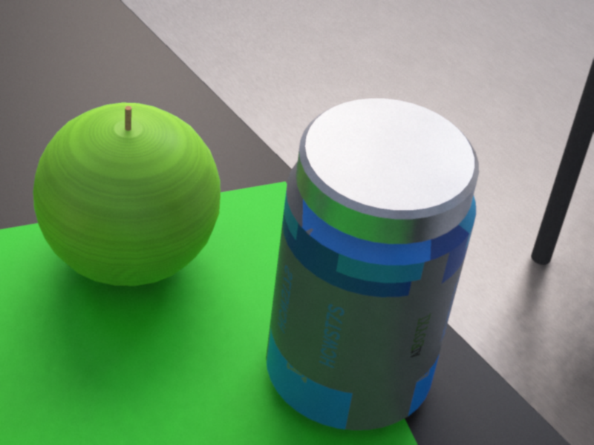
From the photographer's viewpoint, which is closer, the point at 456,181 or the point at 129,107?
the point at 456,181

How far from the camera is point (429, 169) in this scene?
1.351ft

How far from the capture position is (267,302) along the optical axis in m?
0.516

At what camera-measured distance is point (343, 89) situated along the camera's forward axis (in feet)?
6.474

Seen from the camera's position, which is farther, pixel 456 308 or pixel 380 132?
pixel 456 308

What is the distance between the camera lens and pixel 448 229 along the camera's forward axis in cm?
41.0

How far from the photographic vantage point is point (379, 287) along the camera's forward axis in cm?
41.4

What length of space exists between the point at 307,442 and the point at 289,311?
0.183ft

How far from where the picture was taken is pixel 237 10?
82.66 inches

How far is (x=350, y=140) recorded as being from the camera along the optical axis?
0.418 meters

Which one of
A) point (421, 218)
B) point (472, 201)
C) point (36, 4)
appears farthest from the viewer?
point (36, 4)

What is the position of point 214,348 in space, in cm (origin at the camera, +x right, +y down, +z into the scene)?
(-3.2, 4.9, 49.7)

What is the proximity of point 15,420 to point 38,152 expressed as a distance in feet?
0.490

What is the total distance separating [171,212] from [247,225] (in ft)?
0.250

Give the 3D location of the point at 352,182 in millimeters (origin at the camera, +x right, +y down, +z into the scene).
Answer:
(18, -13, 403)

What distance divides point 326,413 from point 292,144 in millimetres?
1415

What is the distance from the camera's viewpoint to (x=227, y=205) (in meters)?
0.555
